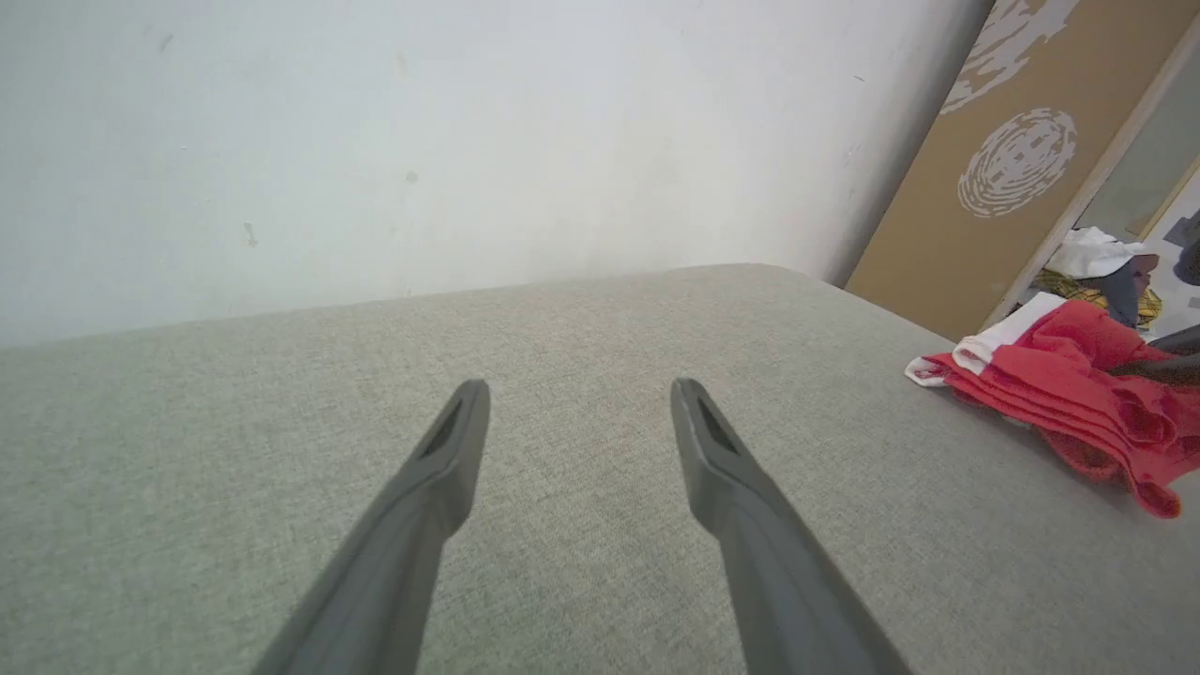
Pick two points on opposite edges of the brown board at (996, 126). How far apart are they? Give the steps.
Physical span ≈ 25.3 cm
Edge pixels: (948, 95), (1081, 183)
Apparent span = √((1081 − 948)² + (183 − 95)²) = 159 px
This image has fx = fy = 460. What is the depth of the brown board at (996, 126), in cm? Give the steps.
Distance = focal length × physical span / apparent span = 460 × 25.3 / 159 = 73.2 cm
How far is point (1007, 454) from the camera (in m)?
0.269
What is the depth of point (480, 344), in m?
0.253
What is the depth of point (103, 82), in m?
0.267
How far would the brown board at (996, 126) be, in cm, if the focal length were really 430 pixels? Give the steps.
Distance = focal length × physical span / apparent span = 430 × 25.3 / 159 = 68.4 cm
